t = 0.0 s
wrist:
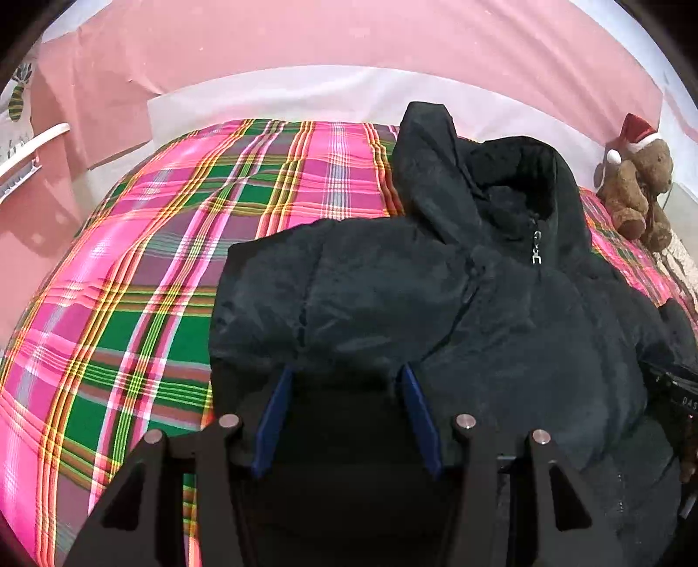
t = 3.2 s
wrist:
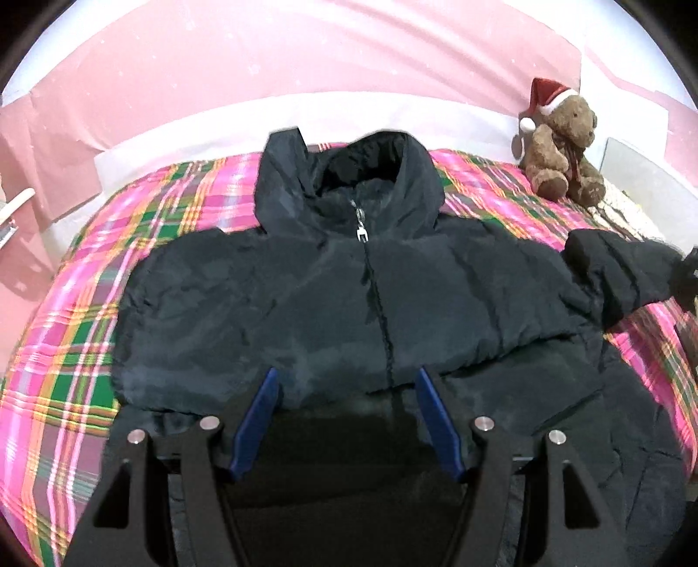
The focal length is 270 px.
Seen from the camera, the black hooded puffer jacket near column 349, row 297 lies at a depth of 18.8 cm.
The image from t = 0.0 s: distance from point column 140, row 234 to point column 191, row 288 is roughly 12.3 cm
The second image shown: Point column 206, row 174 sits 50.1 cm from the camera.
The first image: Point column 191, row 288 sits 18.7 cm from the camera.
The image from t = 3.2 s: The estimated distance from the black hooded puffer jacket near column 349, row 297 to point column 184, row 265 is 14.0 cm.
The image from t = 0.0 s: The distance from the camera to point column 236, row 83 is 44.1 cm.
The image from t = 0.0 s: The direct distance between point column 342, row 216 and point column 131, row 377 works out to 24.5 cm.
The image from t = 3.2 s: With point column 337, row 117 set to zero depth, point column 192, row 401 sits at -45.8 cm.
